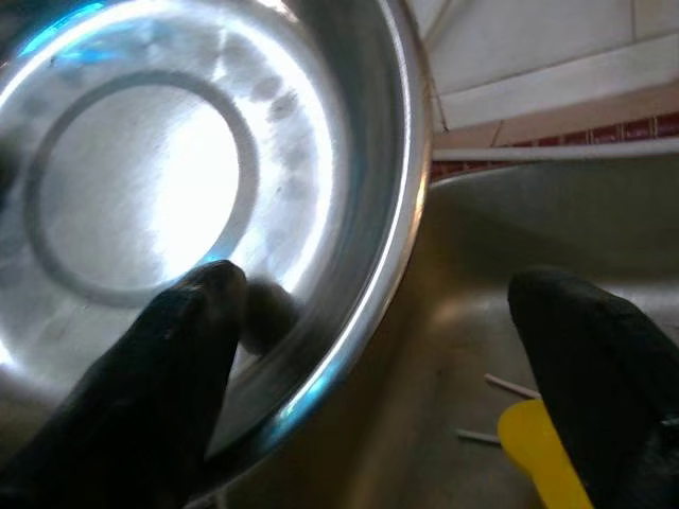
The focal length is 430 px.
Query: I need the actual distance from point 390,464 to point 161,275, not the on-screen one.
Result: 27.7 cm
Query: depth of point 19,91 relative to point 338,203, how much more
Result: 2.9 cm
Query: Depth-wise, which is further back, point 161,275 or point 593,156?
Result: point 593,156
